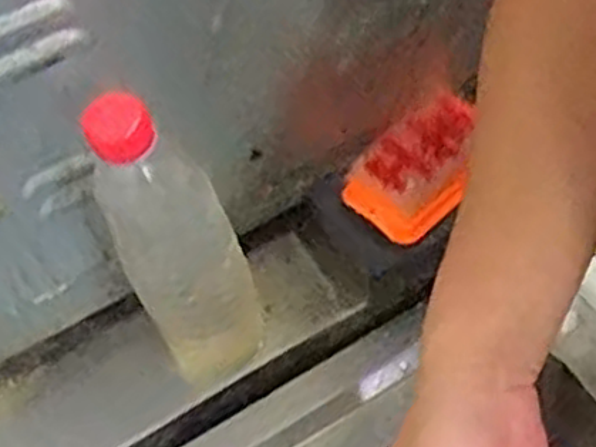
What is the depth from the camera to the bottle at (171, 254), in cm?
56.2
